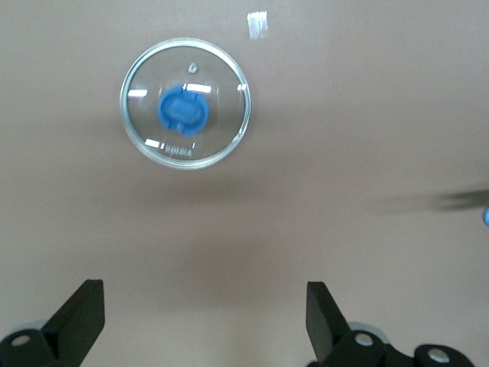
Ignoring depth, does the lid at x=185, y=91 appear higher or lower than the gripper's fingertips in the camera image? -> Higher.
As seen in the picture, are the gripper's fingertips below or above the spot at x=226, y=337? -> Above.
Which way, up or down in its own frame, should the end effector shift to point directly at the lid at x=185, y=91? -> Up.
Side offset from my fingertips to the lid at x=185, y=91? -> 4.2 cm left.
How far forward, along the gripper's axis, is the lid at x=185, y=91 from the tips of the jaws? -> Around 26.0 cm.
